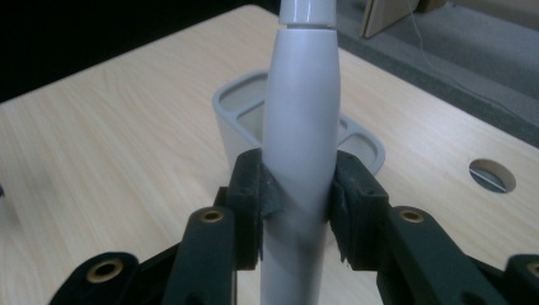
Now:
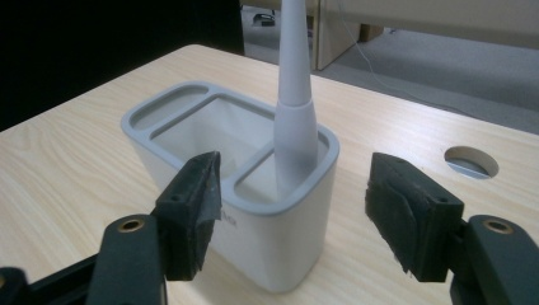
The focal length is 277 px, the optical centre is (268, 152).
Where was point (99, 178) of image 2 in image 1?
[169, 129]
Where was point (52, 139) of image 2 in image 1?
[127, 85]
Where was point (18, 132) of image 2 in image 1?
[99, 73]
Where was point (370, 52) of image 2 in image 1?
[425, 26]
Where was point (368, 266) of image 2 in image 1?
hidden
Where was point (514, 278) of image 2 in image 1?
on the gripper
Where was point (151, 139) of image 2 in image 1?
[237, 119]
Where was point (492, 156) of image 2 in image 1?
[513, 174]
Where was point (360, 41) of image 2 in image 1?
[417, 11]
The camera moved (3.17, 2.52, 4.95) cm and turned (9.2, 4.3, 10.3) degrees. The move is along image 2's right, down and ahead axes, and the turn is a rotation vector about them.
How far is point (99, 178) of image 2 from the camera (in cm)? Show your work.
Same point in image 1: (169, 129)
Lens distortion: small
Without the rotation = (169, 129) rotated by (-9.2, -4.3, -10.3) degrees = (146, 194)
Parallax in x = 146 - 99 = 47 px
Pixels from centre = 146 - 268 = -122 px
Depth = (focal length * move right - pixels from centre * move ahead) / parallax = (277 * 3.17 - (-122) * 4.95) / 47 = (878.09 - (-603.9)) / 47 = 1481.99 / 47 = 31.5 cm
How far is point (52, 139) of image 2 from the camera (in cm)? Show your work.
Same point in image 1: (127, 85)
Lens distortion: small
Without the rotation = (127, 85) rotated by (-9.2, -4.3, -10.3) degrees = (97, 157)
Parallax in x = 97 - 52 = 45 px
Pixels from centre = 97 - 268 = -171 px
Depth = (focal length * move right - pixels from centre * move ahead) / parallax = (277 * 3.17 - (-171) * 4.95) / 45 = (878.09 - (-846.45)) / 45 = 1724.54 / 45 = 38.3 cm
